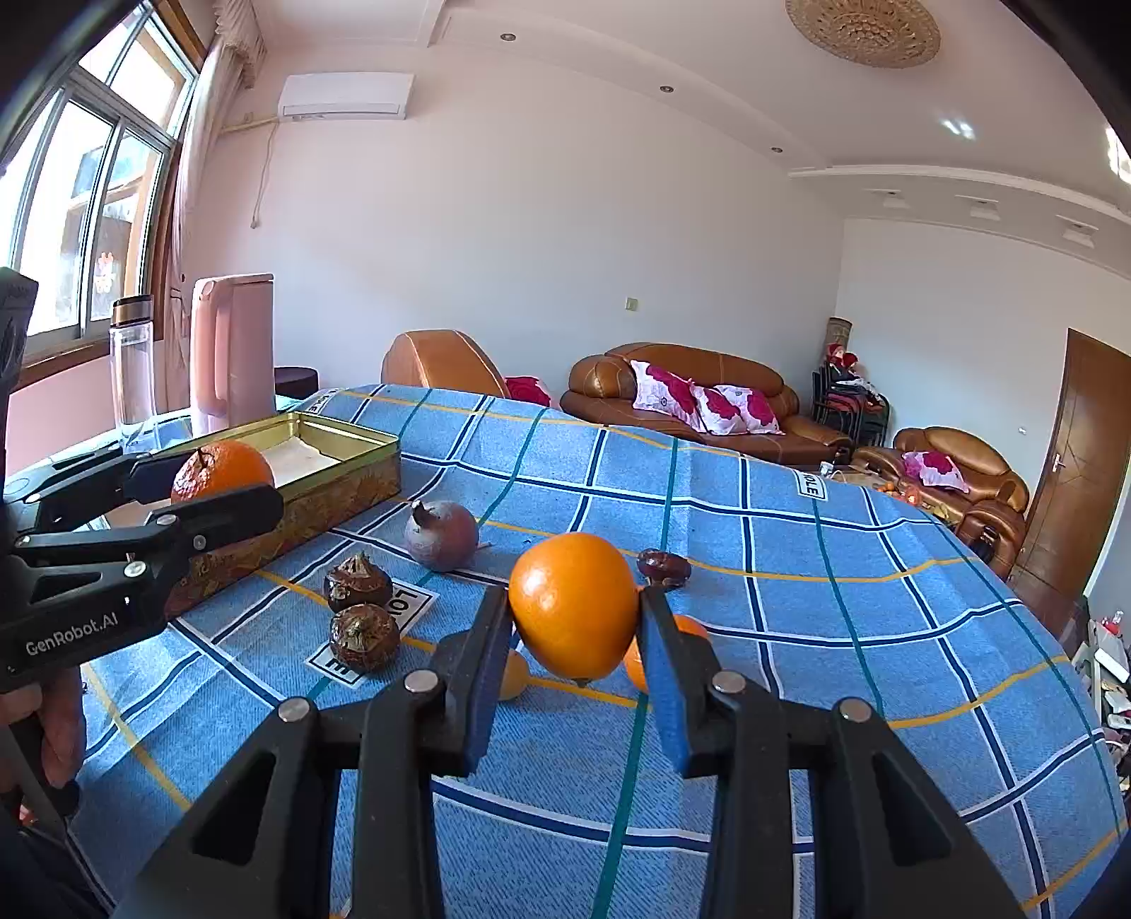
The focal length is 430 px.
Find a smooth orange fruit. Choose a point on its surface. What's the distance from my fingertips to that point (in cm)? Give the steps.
Where the fingertips would meet: pixel (573, 606), depth ≈ 12.9 cm
Smooth orange fruit: pixel (573, 605), depth ≈ 10.0 cm
Ahead = object depth - fingertip depth = 10.0 - 12.9 = -2.9 cm
Right of the fingertips ≈ 0.0 cm
Down from the fingertips ≈ -0.8 cm
Straight-line distance = √(ahead² + right² + down²) = √((-2.9)² + 0.0² + (-0.8)²) = 3.0 cm
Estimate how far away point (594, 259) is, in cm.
255.0
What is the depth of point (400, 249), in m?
2.072
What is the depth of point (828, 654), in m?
0.238
